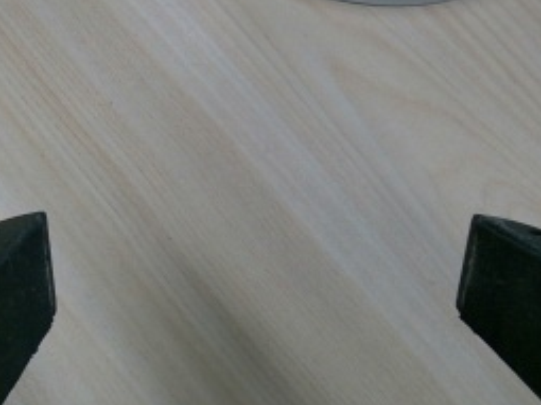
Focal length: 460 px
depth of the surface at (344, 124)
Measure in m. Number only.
0.181
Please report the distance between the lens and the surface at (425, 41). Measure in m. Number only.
0.196
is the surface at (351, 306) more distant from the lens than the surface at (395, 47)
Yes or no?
No.
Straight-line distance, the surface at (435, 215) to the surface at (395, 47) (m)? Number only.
0.069
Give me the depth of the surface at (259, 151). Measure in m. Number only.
0.171
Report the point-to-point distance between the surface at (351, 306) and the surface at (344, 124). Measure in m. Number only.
0.068
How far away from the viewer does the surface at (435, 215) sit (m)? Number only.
0.181
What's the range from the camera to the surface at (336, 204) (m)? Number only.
0.173
